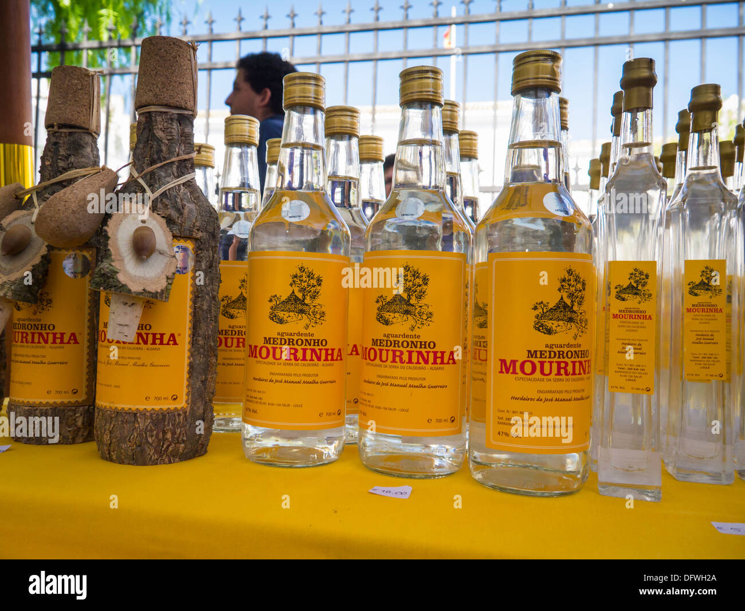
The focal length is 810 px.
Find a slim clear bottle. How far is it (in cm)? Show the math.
Pixel: (528, 271)
Endpoints: (531, 494), (537, 51)
Size in pixels = √((537 − 531)² + (494 − 51)²) = 443 px
Real size ≈ 30.1 cm
Depth = focal length × real size ÷ size in pixels = 810 × 30.1 ÷ 443 = 55.0 cm
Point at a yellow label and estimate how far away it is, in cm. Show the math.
Pixel: (539, 351)
Endpoints: (538, 452), (541, 253)
Size in pixels = √((541 − 538)² + (452 − 253)²) = 199 px
Real size ≈ 13.3 cm
Depth = focal length × real size ÷ size in pixels = 810 × 13.3 ÷ 199 = 54.1 cm
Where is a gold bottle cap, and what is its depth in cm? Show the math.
Pixel: (638, 83)
Endpoints: (634, 109), (641, 57)
Size in pixels = √((641 − 634)² + (109 − 57)²) = 52 px
Real size ≈ 3.6 cm
Depth = focal length × real size ÷ size in pixels = 810 × 3.6 ÷ 52 = 56.1 cm
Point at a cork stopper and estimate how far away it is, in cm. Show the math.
Pixel: (167, 74)
Endpoints: (166, 36), (168, 107)
Size in pixels = √((168 − 166)² + (107 − 36)²) = 71 px
Real size ≈ 5.3 cm
Depth = focal length × real size ÷ size in pixels = 810 × 5.3 ÷ 71 = 60.5 cm
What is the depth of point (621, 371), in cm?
54.5
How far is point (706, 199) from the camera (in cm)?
59.9
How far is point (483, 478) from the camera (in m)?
0.558
